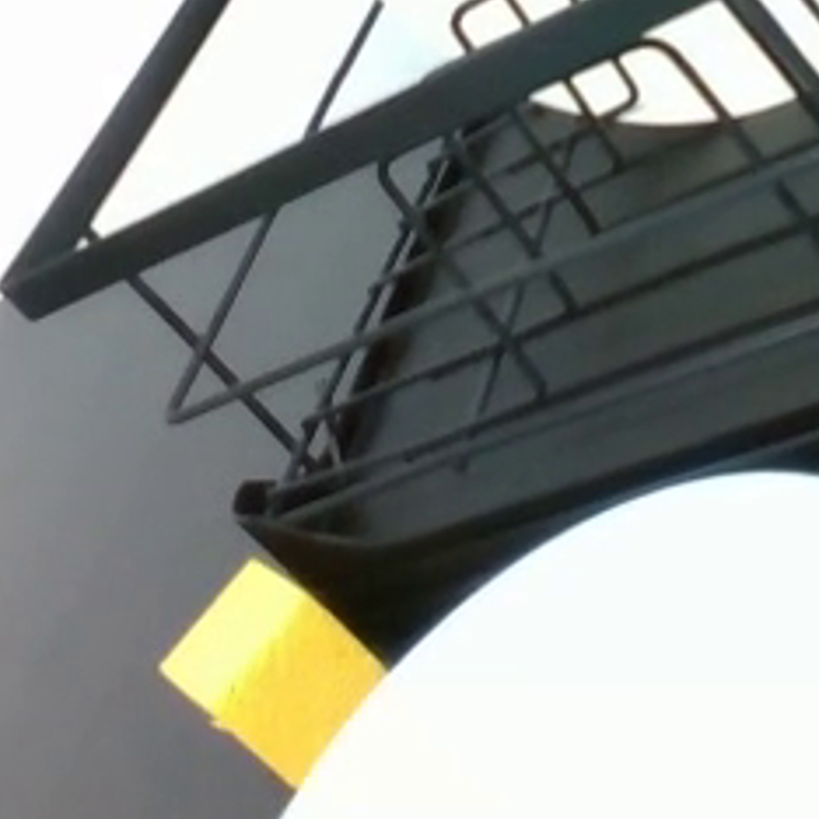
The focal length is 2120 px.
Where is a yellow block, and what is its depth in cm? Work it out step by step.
Location: (271, 663)
Edges: (224, 731), (323, 613)
Size in the image = √((323 − 224)² + (731 − 613)²) = 154 px
Physical size ≈ 3.6 cm
Distance from the camera = focal length × physical size ÷ size in the image = 2120 × 3.6 ÷ 154 = 49.6 cm
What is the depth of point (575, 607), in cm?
49.0
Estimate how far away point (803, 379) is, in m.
0.491
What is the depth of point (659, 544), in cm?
48.3
